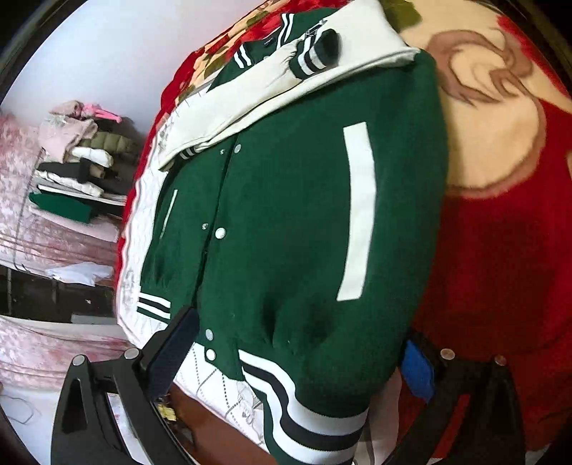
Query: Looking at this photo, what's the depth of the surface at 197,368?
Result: 241 mm.
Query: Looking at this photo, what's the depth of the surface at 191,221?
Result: 314 mm.
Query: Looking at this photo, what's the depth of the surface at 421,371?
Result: 63 mm.
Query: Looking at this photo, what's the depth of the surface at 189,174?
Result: 367 mm.
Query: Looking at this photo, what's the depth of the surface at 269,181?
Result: 229 mm.
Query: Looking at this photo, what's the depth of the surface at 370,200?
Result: 156 mm.
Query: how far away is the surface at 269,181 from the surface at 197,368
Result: 258 mm.
